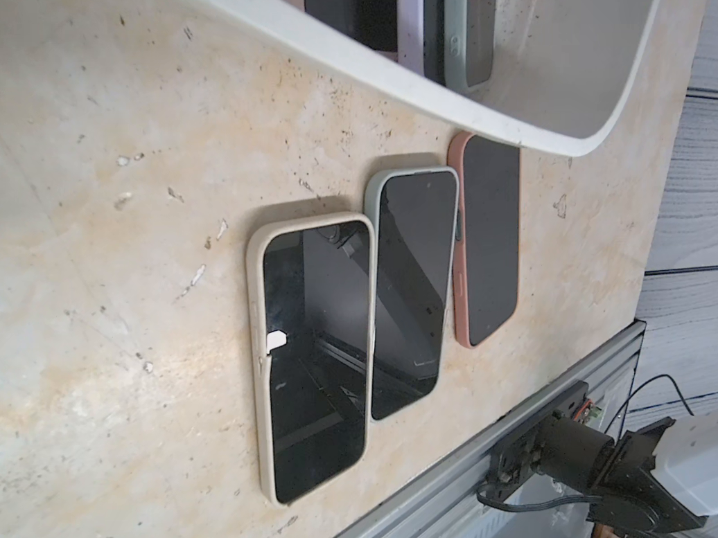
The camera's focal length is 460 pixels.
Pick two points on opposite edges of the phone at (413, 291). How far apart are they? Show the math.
True size ≈ 14.6 cm
Edge pixels: (410, 169), (417, 399)
Size in the image = √((417 - 410)² + (399 - 169)²) = 230 px
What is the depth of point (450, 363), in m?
0.360
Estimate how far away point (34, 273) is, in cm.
16.1
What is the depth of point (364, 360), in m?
0.274
